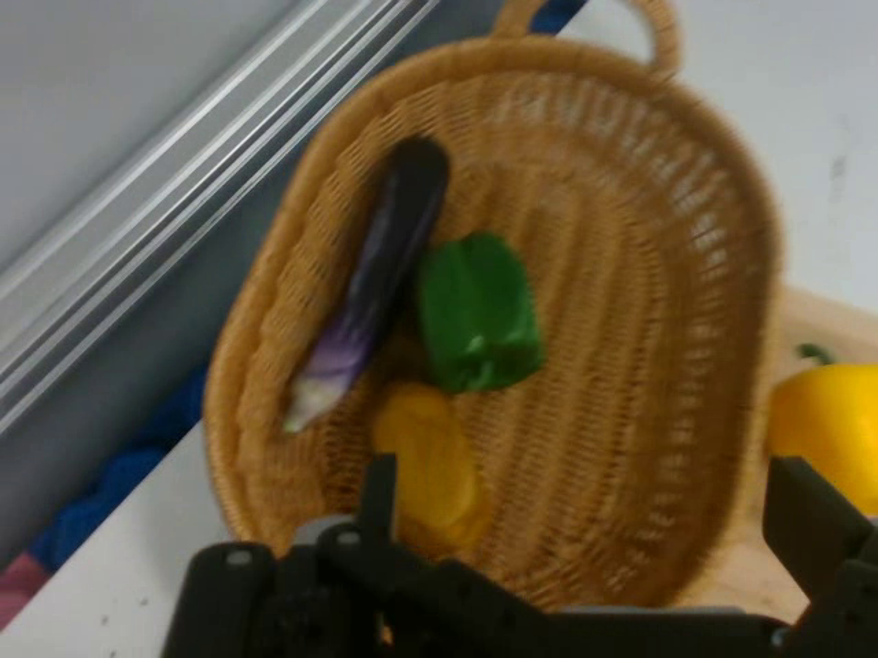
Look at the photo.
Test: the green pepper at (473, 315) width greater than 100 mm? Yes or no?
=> no
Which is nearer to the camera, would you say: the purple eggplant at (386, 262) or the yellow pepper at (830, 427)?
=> yellow pepper
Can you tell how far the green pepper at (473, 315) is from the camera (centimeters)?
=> 42.6
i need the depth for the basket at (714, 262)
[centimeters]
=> 46.1
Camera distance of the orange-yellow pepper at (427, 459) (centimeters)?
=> 40.9
